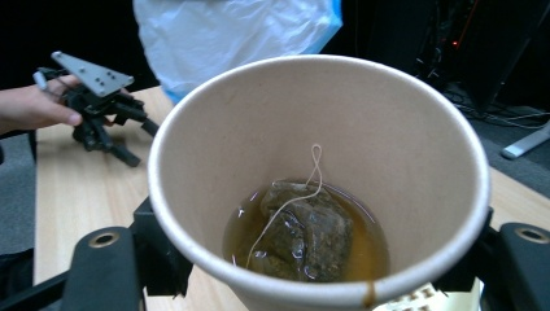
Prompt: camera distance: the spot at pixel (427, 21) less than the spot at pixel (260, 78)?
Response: No.

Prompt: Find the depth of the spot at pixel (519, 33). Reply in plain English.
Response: Approximately 1307 millimetres.

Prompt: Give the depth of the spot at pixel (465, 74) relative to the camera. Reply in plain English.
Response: Its depth is about 1779 millimetres.

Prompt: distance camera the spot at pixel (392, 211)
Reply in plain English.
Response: Estimated at 113 millimetres.

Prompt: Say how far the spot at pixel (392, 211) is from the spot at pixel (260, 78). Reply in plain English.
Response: Around 74 millimetres, point to point.

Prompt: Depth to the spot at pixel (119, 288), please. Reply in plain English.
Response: Somewhere near 52 millimetres.

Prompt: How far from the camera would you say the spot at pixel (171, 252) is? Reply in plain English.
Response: About 71 millimetres from the camera.

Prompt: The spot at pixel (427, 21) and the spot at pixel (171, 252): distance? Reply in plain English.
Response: The distance is about 1736 millimetres.

